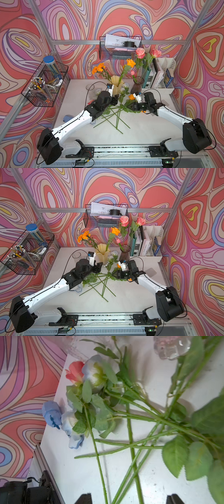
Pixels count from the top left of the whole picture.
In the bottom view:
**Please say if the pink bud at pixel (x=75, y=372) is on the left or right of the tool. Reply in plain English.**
To reach the pink bud at pixel (x=75, y=372), the hand has to go left.

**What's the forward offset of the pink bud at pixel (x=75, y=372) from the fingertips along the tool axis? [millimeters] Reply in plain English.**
The axial distance from the jaws to the pink bud at pixel (x=75, y=372) is 297 millimeters.

